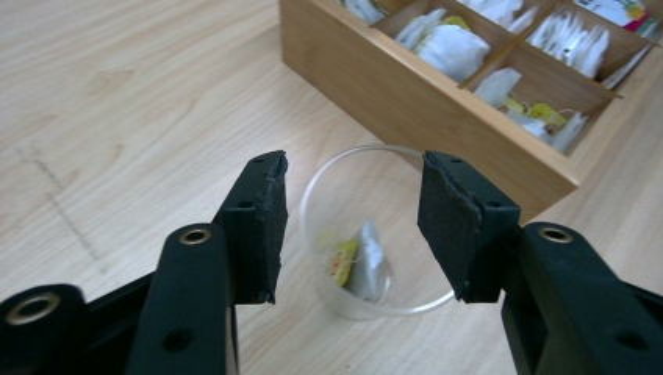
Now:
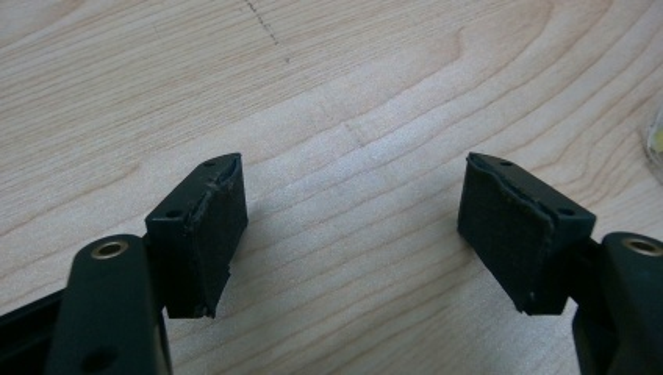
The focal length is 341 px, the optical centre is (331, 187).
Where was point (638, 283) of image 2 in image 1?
on the gripper
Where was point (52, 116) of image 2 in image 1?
out of view
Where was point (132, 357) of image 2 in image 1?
on the gripper
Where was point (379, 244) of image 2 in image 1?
out of view
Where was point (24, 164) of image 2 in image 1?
out of view
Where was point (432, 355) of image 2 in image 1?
out of view
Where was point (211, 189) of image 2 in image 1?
on the gripper
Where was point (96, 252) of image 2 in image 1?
on the gripper
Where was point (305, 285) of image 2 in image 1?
out of view
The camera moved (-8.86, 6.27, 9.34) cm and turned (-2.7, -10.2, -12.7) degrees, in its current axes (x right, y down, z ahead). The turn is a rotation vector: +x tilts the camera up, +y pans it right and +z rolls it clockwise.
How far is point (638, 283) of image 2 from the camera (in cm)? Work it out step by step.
In image 1: it moves with the camera, so can't triangulate
Estimated depth ≈ 5.4 cm
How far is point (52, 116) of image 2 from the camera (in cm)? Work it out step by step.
In image 1: out of view, so can't triangulate
Estimated depth ≈ 12.0 cm
